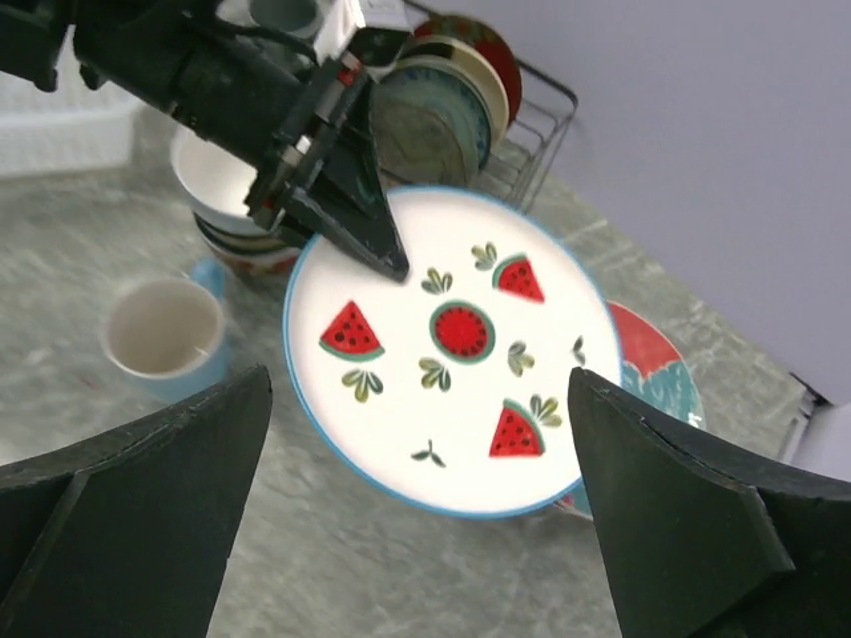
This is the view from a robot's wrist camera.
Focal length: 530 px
direction to move the watermelon-patterned dish @ <432, 378> to reach the bowl @ <214, 178>, left or right: left
The displacement taking the bowl @ <214, 178> to the light blue mug @ <164, 335>, expressed in the camera's left/right, up/down and forward/back, is 0.04 metres to the left, 0.13 metres down and 0.00 metres back.
Pushing the light blue mug to the watermelon-patterned dish @ <432, 378> moves it, in depth from the camera, closer
In this shot, the vertical image direction of the watermelon-patterned dish @ <432, 378> with respect to the bowl @ <214, 178> is down.
